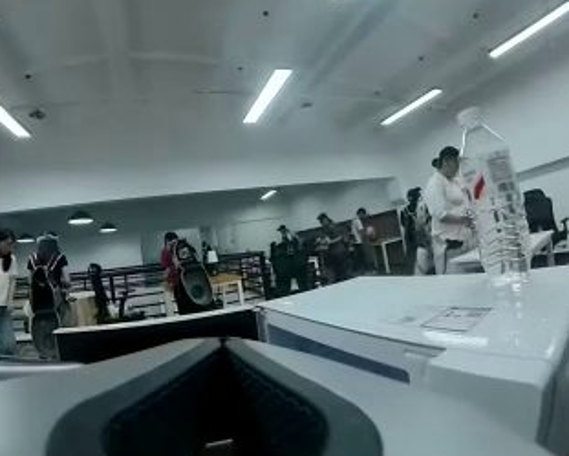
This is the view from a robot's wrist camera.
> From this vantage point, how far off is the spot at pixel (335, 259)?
4.757 m
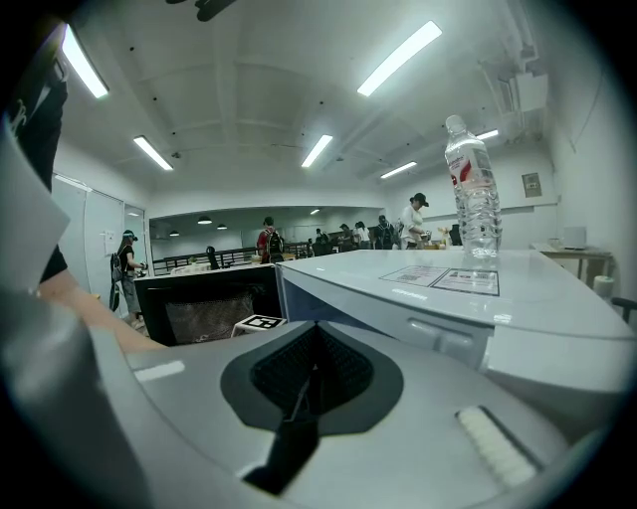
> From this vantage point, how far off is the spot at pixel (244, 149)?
3.260 m
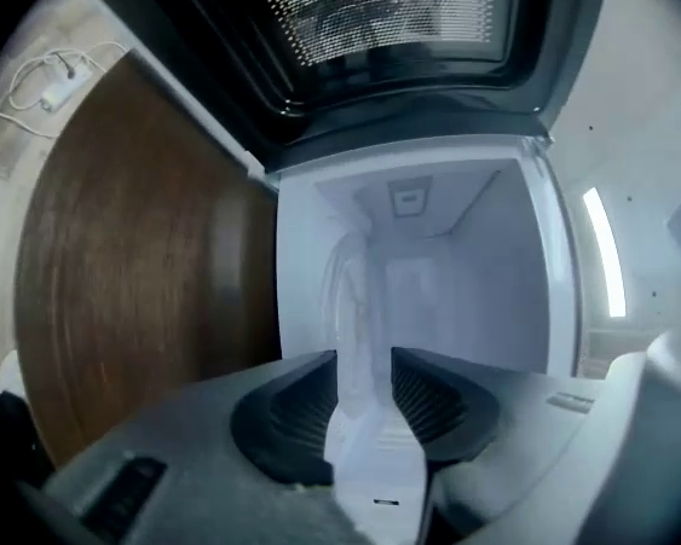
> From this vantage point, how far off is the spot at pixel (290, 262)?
0.151 m
